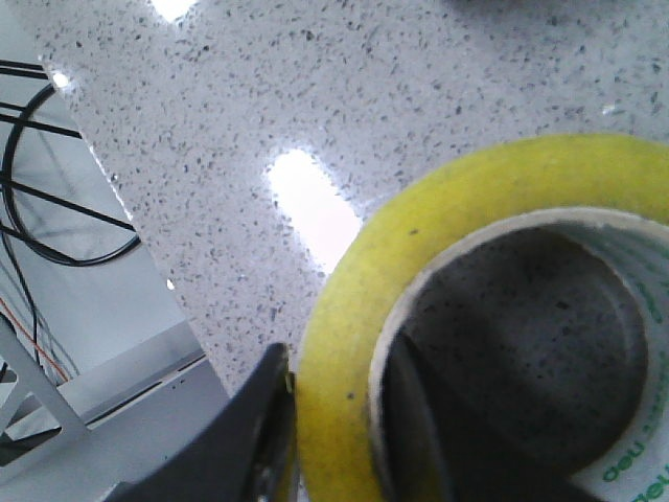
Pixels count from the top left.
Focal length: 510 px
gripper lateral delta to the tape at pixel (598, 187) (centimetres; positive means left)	-4
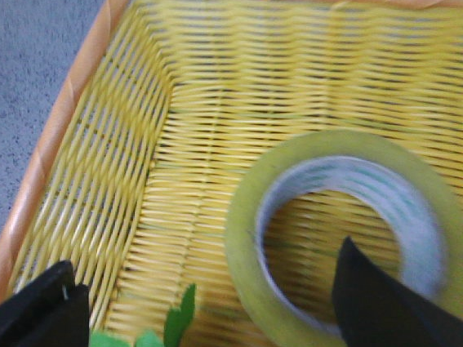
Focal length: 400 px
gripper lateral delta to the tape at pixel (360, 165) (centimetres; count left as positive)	-8
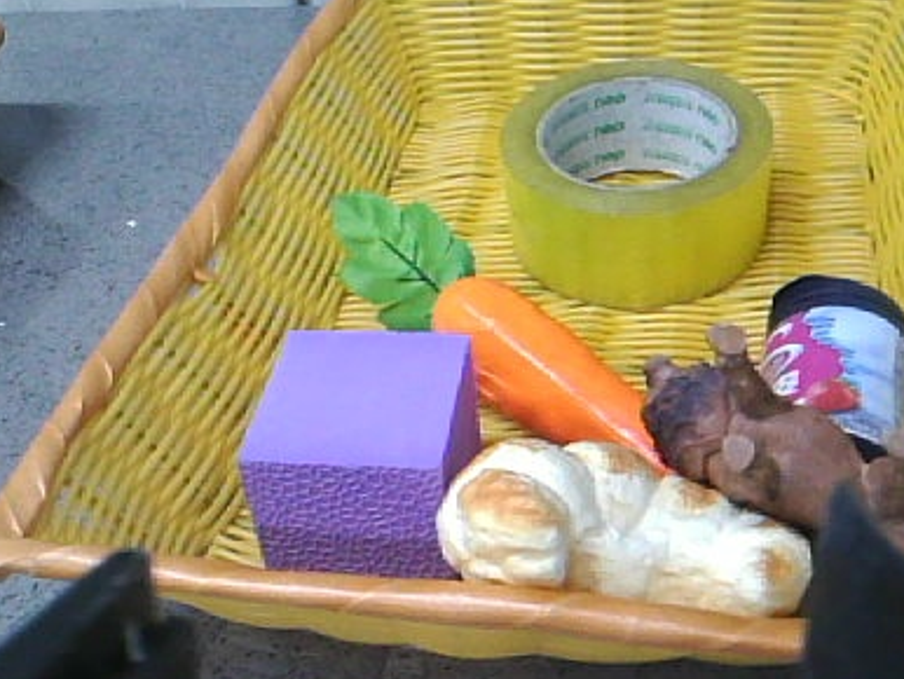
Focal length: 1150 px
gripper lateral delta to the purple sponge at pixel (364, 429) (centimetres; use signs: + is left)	3
